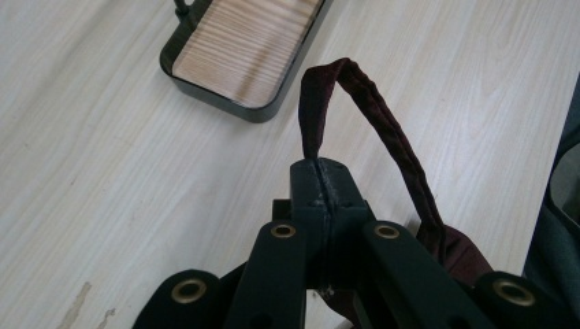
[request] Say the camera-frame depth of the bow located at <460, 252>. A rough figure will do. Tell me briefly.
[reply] The bow located at <460, 252> sits about 0.22 m away.
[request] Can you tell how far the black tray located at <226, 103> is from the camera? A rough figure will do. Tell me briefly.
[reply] The black tray located at <226, 103> sits about 0.23 m away.
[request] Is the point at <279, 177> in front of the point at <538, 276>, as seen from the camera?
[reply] yes
